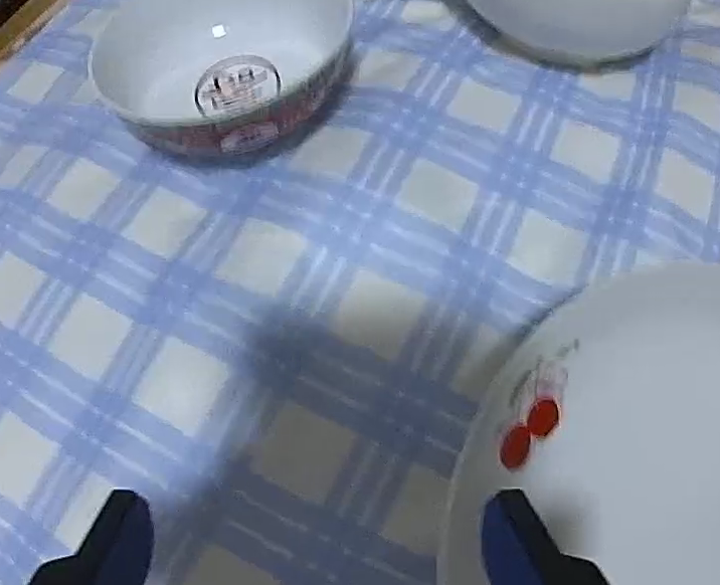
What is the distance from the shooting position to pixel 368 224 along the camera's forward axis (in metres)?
0.246

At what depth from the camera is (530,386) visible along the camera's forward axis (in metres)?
0.188

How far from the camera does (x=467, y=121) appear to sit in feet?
0.885

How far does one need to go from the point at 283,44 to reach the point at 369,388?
0.176 metres

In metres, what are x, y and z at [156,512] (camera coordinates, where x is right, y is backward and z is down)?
(-0.071, -0.198, 0.076)

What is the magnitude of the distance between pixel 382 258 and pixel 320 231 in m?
0.027

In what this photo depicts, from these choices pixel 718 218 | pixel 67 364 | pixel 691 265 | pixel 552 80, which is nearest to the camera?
pixel 691 265

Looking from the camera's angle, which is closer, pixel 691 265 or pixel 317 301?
pixel 691 265

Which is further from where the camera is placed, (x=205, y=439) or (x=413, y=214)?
(x=413, y=214)

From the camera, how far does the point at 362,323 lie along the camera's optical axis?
9.04 inches

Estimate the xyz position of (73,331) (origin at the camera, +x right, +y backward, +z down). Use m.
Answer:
(-0.115, -0.231, 0.014)

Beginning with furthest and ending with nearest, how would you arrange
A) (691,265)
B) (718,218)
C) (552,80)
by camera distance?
1. (552,80)
2. (718,218)
3. (691,265)

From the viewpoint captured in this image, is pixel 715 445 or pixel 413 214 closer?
pixel 715 445

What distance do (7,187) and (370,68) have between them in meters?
0.189

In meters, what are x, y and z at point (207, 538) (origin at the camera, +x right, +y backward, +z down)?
(-0.051, -0.196, 0.084)

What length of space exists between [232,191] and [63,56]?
0.568ft

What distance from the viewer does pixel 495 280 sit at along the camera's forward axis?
236 mm

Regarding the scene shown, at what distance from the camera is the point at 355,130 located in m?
0.267

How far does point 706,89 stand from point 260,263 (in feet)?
0.799

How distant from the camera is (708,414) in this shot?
0.204 meters

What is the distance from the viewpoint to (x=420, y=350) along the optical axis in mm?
225

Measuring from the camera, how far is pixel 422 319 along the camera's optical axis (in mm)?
230

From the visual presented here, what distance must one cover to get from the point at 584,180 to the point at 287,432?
0.163m
